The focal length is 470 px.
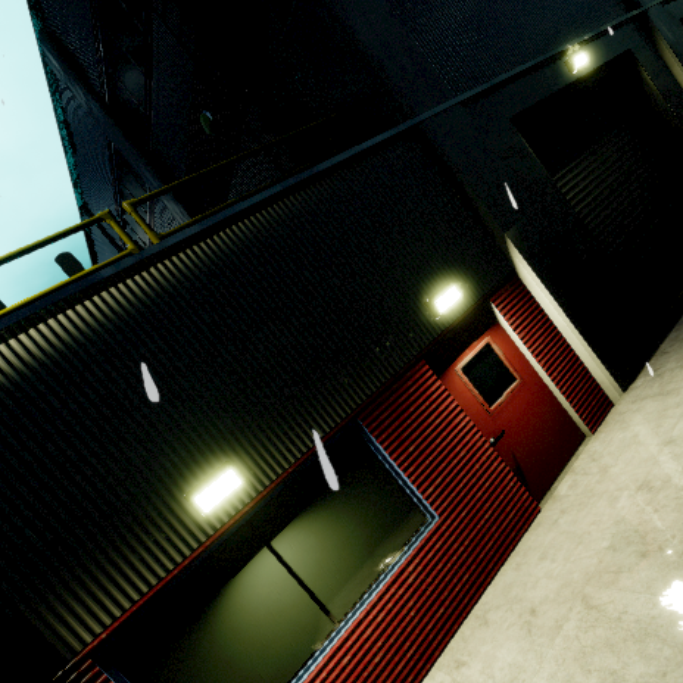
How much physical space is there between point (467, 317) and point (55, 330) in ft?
14.9

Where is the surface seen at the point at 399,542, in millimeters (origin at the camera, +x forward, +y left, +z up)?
(4991, -659, -2250)

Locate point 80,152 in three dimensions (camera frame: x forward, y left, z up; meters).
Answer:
(18.16, 8.85, 6.36)

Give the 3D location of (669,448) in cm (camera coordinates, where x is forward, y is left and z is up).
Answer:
(469, -359, -117)

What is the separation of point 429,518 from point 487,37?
7.99 m

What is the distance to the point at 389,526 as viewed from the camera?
16.5 ft

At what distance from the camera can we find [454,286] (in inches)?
240

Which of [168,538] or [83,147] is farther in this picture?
[83,147]

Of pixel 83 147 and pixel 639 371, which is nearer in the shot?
pixel 639 371

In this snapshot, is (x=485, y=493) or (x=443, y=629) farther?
(x=485, y=493)

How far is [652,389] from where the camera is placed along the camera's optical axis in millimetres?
6054

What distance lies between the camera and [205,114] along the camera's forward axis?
10792 mm

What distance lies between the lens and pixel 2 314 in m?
5.02

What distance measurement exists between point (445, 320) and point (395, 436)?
1.74m

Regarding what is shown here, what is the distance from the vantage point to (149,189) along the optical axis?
15.6 meters

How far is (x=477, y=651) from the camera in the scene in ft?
13.5

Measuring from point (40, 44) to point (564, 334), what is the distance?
15949mm

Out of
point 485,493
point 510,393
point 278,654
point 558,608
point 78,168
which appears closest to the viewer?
point 558,608

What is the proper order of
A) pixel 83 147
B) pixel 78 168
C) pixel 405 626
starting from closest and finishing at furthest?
pixel 405 626 < pixel 83 147 < pixel 78 168

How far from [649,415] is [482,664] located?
3.69 metres

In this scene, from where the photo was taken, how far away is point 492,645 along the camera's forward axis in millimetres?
4032

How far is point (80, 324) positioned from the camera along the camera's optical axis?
4598 millimetres

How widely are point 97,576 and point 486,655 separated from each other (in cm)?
347
